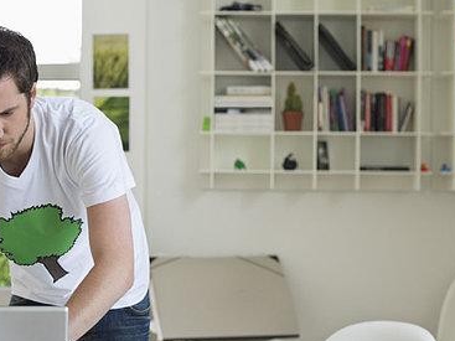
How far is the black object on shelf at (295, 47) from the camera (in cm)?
411.7
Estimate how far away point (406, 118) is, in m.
4.125
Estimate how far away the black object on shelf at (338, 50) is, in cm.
412.1
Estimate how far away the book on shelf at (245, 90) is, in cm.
415.2
